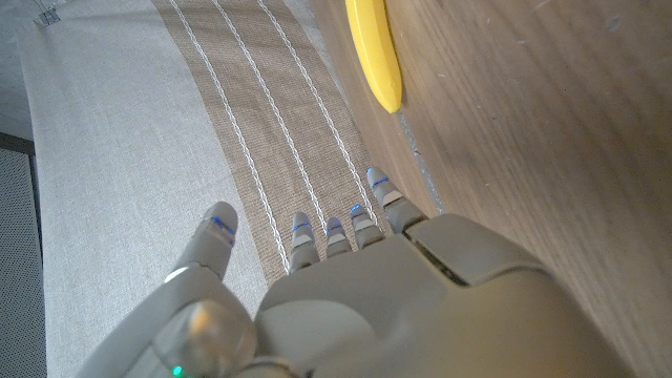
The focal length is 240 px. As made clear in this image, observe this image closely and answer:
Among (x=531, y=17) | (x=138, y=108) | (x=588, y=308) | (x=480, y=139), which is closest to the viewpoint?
(x=531, y=17)

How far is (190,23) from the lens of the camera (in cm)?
66.2

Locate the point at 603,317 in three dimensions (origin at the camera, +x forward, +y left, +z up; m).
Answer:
(0.116, -0.134, -0.056)

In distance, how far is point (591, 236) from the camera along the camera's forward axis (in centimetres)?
10.8

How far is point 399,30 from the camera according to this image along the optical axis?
21.2 cm

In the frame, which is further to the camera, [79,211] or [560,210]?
[79,211]

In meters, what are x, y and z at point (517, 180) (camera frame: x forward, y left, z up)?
(0.139, -0.110, 0.008)

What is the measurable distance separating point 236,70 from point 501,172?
656 millimetres

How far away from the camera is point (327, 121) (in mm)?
567

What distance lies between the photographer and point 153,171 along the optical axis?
57.8cm

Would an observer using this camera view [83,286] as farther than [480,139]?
Yes

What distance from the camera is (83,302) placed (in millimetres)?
521

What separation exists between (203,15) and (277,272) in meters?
0.688

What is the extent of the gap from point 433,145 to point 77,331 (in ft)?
2.527

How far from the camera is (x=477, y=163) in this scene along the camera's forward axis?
170 mm

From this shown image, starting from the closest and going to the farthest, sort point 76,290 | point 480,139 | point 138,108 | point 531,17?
point 531,17, point 480,139, point 76,290, point 138,108

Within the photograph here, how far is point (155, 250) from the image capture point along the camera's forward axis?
534 millimetres

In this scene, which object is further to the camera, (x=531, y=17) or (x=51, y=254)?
(x=51, y=254)

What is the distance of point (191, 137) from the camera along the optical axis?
0.589 metres

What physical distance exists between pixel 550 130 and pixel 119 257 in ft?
2.439

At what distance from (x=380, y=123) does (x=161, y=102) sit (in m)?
0.596

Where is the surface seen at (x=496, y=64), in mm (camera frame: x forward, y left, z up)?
(125, -88, 64)
